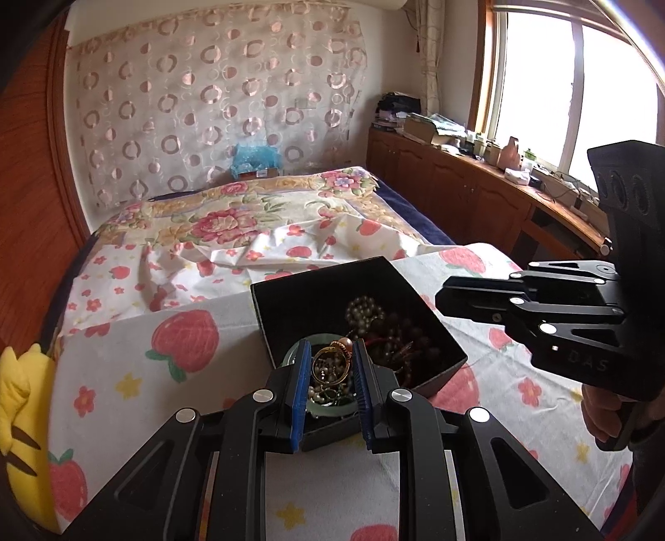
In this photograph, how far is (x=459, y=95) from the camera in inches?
54.38

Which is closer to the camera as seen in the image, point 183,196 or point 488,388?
point 488,388

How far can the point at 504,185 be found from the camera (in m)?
1.033

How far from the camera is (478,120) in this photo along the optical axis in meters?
1.366

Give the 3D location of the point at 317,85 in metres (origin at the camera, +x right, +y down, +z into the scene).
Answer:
(-0.109, -1.487, 1.508)

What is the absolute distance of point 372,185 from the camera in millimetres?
1237

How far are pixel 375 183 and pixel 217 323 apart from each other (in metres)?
1.206

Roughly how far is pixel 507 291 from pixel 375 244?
0.651 m

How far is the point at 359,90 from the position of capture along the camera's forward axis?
1631 mm

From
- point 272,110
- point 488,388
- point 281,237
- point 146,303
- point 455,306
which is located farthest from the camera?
point 272,110

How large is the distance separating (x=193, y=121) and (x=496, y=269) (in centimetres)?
194.3

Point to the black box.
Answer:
[374, 281]

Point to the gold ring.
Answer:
[331,365]

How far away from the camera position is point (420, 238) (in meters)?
0.932

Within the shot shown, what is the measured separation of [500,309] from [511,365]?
0.554ft

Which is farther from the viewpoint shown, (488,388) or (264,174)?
(264,174)

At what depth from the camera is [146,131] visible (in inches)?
47.51

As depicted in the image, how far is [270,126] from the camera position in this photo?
64.42 inches

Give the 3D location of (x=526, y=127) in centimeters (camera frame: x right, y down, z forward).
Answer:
(134.4, -107.3, 113.0)
